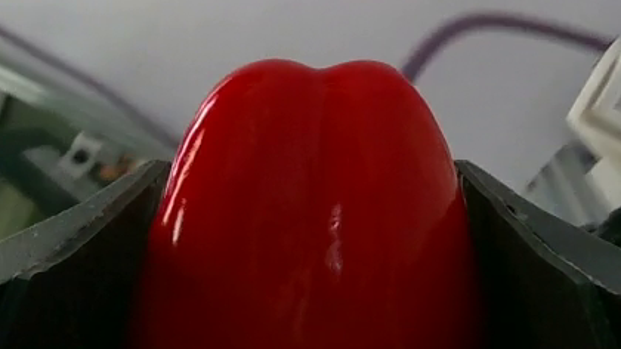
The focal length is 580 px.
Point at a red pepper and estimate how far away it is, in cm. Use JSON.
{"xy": [311, 311], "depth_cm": 9.2}
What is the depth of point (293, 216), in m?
0.100
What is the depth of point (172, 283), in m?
0.098
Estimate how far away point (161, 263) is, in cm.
10.2
